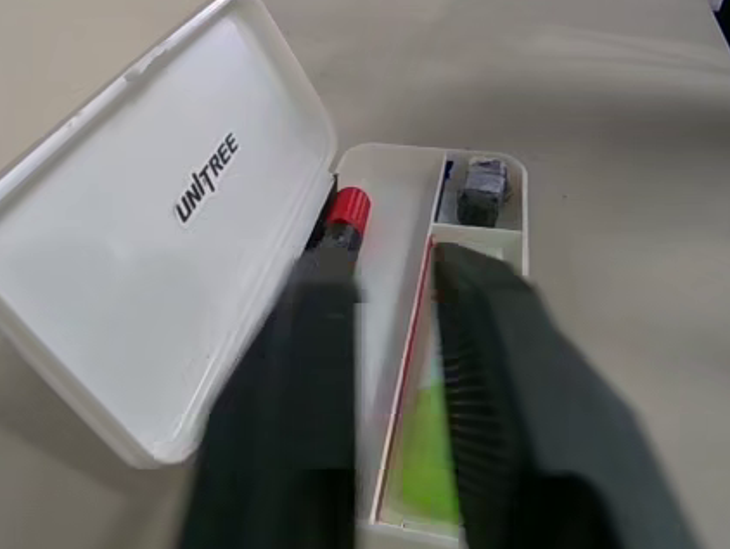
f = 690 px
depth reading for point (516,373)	0.07 metres
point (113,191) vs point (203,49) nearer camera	point (113,191)
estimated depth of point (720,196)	0.31 metres
